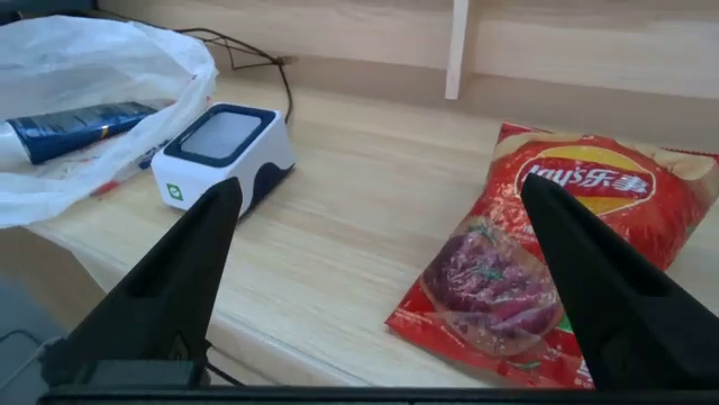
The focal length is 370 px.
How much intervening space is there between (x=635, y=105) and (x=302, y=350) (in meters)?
0.470

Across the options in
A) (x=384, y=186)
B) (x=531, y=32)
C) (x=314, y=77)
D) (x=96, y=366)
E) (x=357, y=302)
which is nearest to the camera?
(x=96, y=366)

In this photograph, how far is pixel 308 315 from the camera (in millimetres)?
274

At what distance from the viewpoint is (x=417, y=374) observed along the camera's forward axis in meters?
0.235

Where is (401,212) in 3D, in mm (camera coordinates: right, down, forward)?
(41, 8, 346)

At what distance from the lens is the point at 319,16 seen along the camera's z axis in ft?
2.039

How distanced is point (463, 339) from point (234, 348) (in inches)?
7.32

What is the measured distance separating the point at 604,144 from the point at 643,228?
73 millimetres

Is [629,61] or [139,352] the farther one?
[629,61]

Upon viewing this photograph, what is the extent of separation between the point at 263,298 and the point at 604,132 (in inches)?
15.65

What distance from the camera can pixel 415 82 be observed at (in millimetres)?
546

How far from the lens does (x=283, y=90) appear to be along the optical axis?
576 mm

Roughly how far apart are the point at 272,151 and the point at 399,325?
0.219 meters

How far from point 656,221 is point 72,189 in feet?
1.645

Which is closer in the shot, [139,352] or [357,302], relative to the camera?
[139,352]

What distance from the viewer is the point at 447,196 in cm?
35.5

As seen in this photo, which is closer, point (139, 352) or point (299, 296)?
point (139, 352)

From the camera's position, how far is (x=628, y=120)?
412 millimetres

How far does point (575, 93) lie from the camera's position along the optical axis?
0.468 meters

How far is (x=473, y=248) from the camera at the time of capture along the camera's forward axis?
237 mm

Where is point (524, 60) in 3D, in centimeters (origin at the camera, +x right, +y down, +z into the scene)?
(22.8, -19.7, 49.9)

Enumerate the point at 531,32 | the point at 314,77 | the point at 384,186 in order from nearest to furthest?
the point at 384,186 < the point at 531,32 < the point at 314,77

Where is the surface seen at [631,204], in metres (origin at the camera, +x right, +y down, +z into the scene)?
(0.161, 0.000, 0.213)
